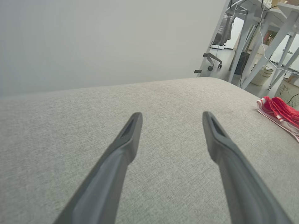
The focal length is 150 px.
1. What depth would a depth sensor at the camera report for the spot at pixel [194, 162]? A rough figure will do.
185 millimeters
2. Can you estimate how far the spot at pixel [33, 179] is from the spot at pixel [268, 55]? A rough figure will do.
1273 millimeters
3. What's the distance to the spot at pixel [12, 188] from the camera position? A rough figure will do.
132 millimeters
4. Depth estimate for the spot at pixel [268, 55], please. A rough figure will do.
923 millimeters
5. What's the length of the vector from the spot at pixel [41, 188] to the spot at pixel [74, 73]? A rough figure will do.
427 millimeters
